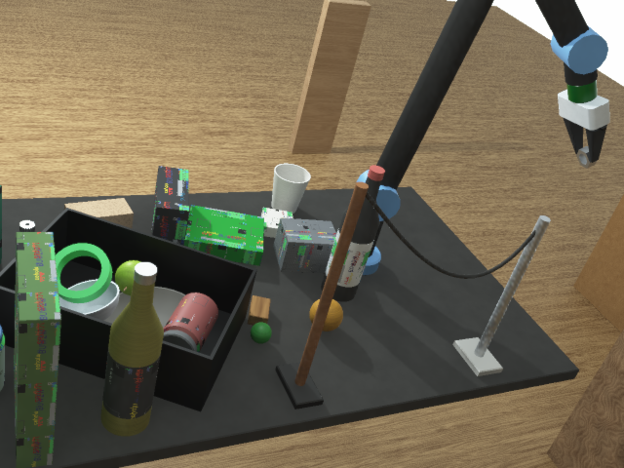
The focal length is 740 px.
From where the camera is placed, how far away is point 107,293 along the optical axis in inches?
50.92

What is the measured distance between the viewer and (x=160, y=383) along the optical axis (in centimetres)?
119.9

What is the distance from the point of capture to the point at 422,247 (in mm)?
1797

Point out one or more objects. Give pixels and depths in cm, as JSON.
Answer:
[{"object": "bottle", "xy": [358, 242], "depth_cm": 146.0}, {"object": "box", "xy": [35, 348], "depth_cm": 92.8}, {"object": "block", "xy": [258, 310], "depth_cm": 142.0}]

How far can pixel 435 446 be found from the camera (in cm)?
224.5

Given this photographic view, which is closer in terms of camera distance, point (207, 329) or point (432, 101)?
point (207, 329)

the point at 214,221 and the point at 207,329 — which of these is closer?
the point at 207,329

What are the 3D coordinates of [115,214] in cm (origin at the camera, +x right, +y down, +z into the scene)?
(-40.4, -3.9, 151.0)

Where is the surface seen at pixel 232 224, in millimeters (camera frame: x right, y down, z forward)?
(-175, -20, 1617)

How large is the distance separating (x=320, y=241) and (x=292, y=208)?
0.223 m

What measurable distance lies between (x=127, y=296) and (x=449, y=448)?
1.299m

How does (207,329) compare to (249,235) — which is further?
(249,235)

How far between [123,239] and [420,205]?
873 millimetres

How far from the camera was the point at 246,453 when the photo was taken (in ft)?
6.738

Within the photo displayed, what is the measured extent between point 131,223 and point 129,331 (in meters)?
0.549

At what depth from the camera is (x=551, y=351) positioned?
61.92 inches

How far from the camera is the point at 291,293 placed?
5.005 feet

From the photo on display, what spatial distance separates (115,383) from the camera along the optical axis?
1079mm
